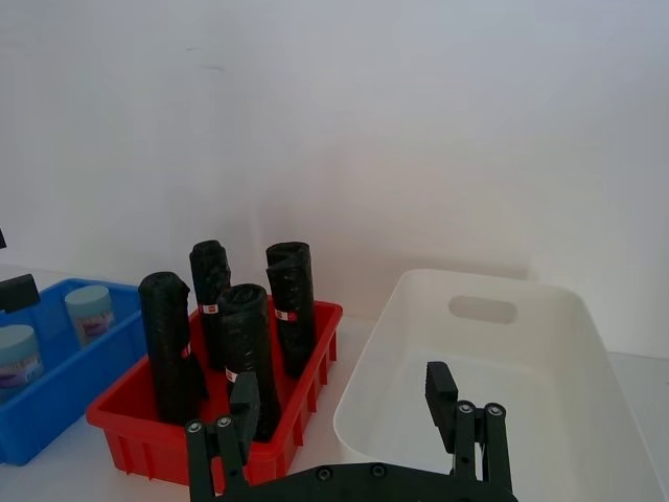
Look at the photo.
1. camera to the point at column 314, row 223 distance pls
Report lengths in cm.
About 58.7 cm.
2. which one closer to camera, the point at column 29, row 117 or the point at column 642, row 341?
The point at column 642, row 341.
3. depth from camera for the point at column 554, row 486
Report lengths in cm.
About 34.8 cm.
